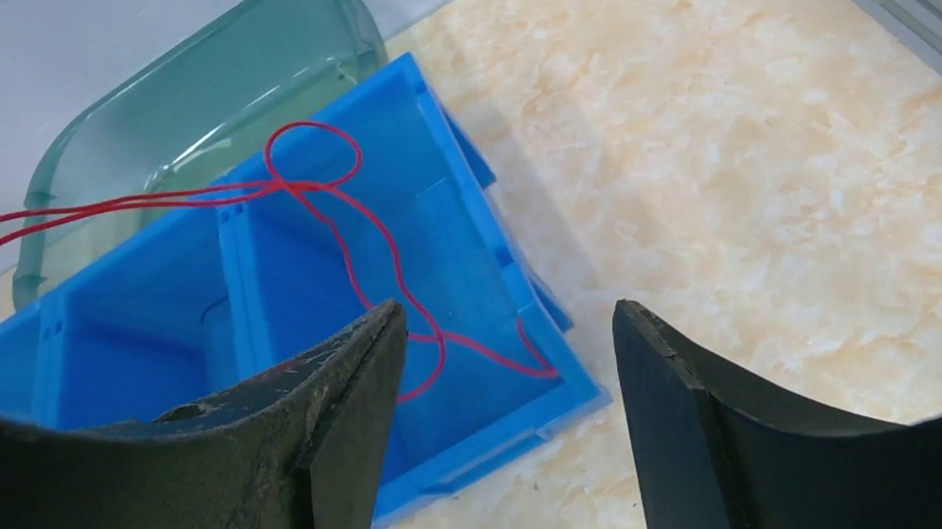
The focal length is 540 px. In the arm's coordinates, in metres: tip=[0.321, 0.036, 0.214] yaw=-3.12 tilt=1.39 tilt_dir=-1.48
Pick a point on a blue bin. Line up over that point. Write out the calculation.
Blue bin: at (97, 343)
Going straight down, the gripper lands at: (641, 426)
Gap right in the image ≈ -0.354 m
Gap up in the image ≈ 0.060 m
Image right, in the arm's axes = (cos(yaw), sin(yaw)) = (cos(-3.12), sin(-3.12)) = (-1.000, -0.022)
Image up, in the arm's axes = (-sin(yaw), cos(yaw)) = (0.022, -1.000)
Move = gap right · image right + gap up · image up = -0.354 · (-1.000, -0.022) + 0.060 · (0.022, -1.000) = (0.355, -0.052) m
Target = tip + move = (0.321, 0.036) + (0.355, -0.052) = (0.676, -0.016) m
Length of the move = √(0.355² + (-0.052)²) = 0.359 m
Lined up before the move (within 0.02 m)? 0.359 ≥ 0.02, so no
